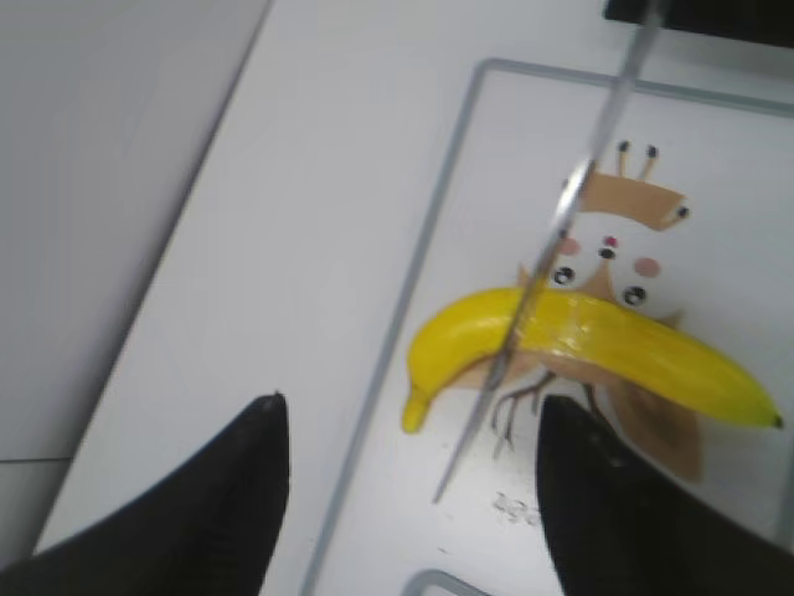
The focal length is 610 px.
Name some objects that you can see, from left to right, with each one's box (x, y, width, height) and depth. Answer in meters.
white tray: [304, 60, 490, 536]; 0.381 m
yellow banana: [403, 288, 379, 144]; 0.293 m

